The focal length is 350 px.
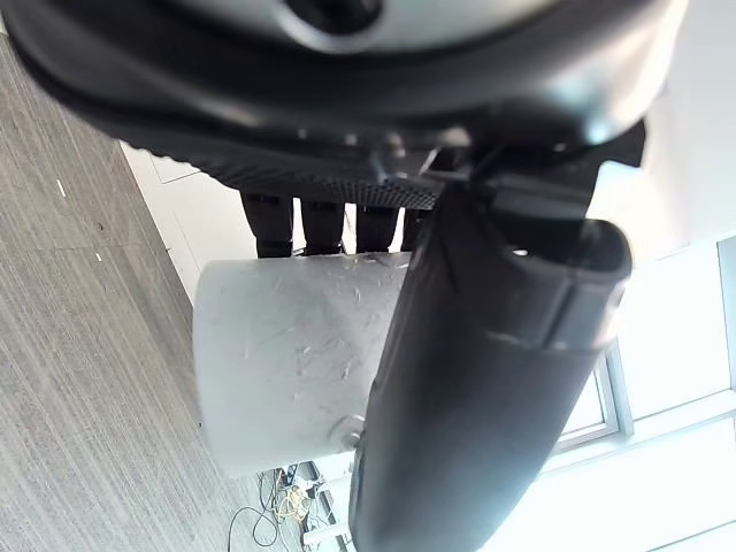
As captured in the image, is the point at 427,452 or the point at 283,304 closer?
the point at 427,452

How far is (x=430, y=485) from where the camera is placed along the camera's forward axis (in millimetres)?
68

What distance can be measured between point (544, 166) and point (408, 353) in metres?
0.04

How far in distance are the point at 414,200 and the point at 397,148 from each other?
41 millimetres

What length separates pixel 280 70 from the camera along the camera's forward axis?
0.04 meters

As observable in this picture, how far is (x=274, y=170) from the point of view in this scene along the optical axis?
6.6 centimetres

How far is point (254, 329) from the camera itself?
11.0cm

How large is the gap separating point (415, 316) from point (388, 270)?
0.07 meters

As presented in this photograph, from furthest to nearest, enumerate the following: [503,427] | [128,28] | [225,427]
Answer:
1. [225,427]
2. [503,427]
3. [128,28]

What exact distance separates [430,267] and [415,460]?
0.04 meters

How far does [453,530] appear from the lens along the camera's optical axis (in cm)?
7.2

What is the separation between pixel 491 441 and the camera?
0.06 metres

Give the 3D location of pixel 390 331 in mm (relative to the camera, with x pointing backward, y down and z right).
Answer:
(-71, 9, 1)

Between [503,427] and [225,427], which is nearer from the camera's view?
[503,427]

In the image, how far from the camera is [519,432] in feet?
0.20

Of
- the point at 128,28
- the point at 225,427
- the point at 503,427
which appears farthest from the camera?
the point at 225,427

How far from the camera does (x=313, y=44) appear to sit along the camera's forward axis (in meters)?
0.04

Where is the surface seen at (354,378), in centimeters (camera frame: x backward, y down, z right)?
(-10.8, 2.8, -0.9)

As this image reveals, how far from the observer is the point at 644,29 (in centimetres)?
4.1

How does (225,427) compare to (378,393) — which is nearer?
(378,393)

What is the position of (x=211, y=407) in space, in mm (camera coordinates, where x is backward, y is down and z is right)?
(-99, 34, -49)
